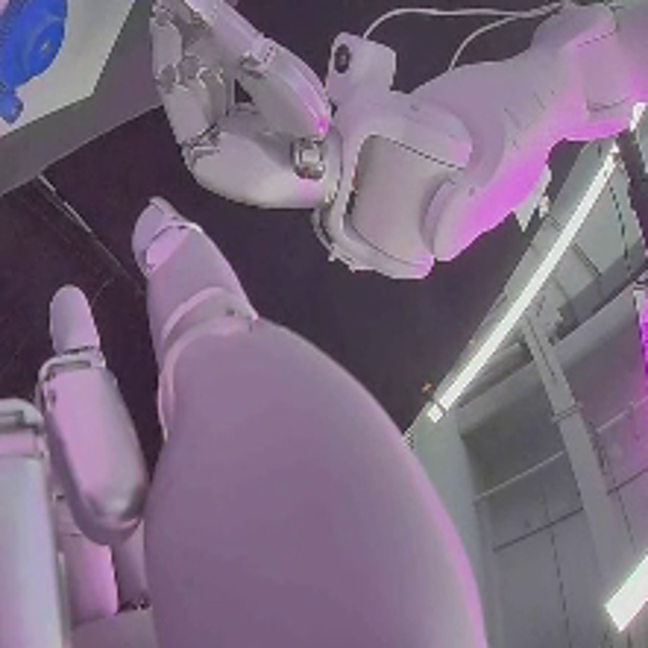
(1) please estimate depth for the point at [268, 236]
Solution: 42.3 inches.
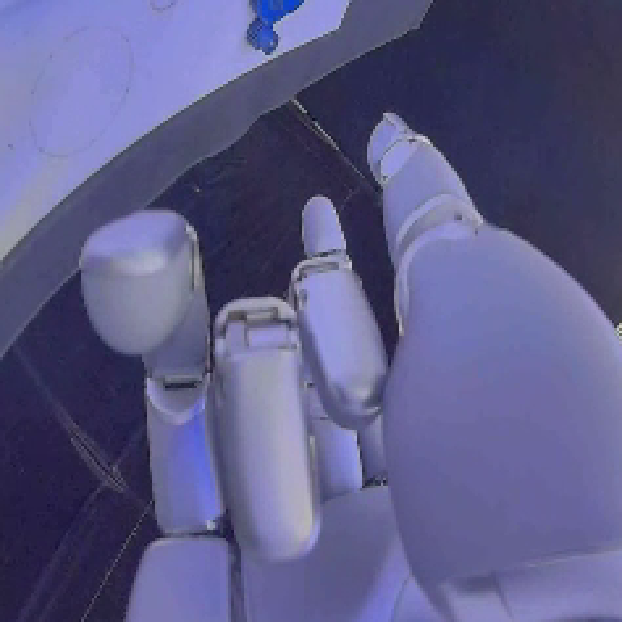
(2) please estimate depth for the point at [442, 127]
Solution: 37.0 inches.
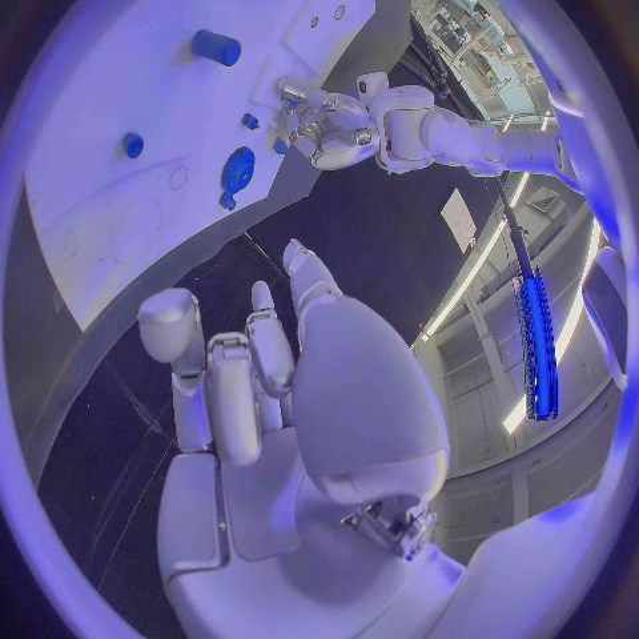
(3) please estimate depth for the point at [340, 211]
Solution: 38.4 inches.
